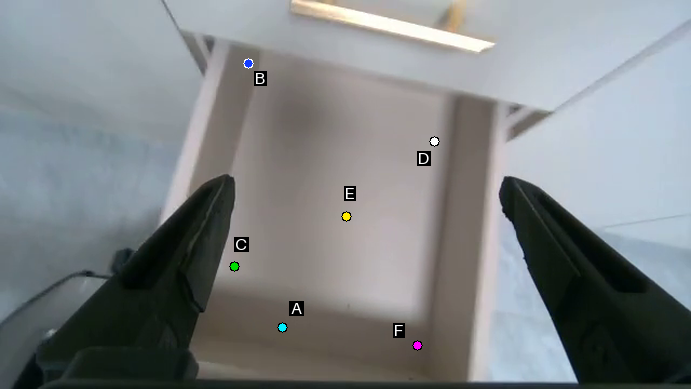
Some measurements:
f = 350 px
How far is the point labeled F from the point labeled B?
46.4 cm.
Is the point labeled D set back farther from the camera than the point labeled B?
Yes.
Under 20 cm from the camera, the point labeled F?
No.
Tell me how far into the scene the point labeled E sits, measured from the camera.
55.0 cm.
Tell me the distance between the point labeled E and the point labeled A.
18.6 cm.
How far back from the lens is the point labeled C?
50.8 cm.
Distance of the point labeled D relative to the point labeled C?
37.3 cm.
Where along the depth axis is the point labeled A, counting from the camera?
49.5 cm.
